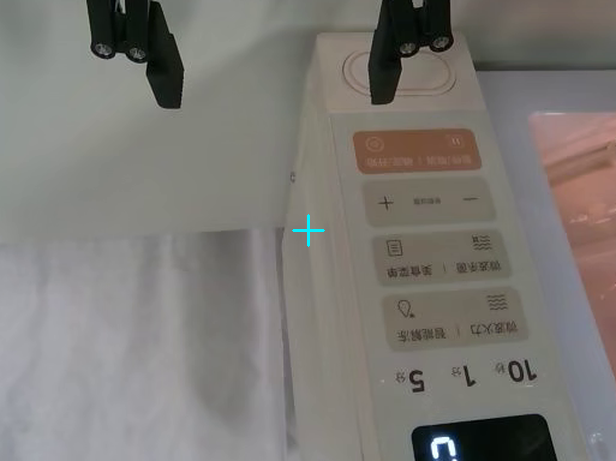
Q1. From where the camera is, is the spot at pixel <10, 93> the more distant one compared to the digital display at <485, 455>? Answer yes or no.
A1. yes

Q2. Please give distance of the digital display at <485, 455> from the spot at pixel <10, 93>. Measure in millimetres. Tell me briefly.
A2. 318 millimetres or so.

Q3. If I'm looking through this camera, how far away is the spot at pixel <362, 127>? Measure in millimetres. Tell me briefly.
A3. Maybe 224 millimetres.

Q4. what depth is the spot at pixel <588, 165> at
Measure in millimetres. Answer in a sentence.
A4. The spot at pixel <588, 165> sits about 334 millimetres away.

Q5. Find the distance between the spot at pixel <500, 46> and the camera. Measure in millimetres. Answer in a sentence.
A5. It's about 289 millimetres away.

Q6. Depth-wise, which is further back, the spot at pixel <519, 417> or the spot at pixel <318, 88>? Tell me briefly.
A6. Probably the spot at pixel <318, 88>.

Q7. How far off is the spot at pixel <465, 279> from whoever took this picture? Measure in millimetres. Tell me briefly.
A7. Looks like 196 millimetres.

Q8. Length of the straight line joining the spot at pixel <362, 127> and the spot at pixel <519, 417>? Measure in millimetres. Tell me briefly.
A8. Approximately 139 millimetres.

